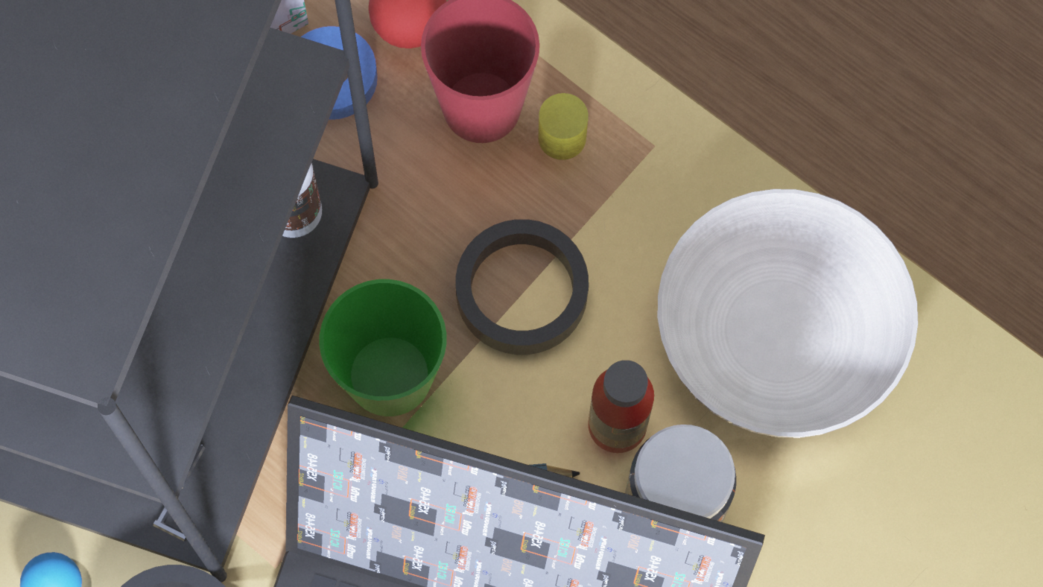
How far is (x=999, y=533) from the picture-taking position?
4.994 ft

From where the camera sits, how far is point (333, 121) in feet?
5.318

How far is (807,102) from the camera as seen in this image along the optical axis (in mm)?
2642

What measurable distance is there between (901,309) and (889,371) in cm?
4.8

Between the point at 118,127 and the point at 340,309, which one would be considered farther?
the point at 340,309

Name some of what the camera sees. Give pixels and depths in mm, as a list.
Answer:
- cup (480, 65): 1620 mm

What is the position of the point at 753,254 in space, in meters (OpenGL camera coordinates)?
(0.174, 0.029, -1.578)

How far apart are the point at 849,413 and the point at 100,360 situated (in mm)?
627

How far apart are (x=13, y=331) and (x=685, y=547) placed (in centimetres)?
47.2

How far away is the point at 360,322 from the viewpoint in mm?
1526

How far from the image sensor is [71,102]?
3.713 feet

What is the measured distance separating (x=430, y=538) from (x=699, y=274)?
0.973ft

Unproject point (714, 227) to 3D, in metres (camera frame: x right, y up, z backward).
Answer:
(0.143, 0.049, -1.558)

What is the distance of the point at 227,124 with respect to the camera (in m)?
1.136

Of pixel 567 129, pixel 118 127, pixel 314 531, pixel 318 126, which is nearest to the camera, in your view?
pixel 118 127

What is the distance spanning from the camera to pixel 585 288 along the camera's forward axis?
5.098ft

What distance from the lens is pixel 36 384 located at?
1085 mm

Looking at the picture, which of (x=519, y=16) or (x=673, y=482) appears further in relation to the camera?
(x=519, y=16)
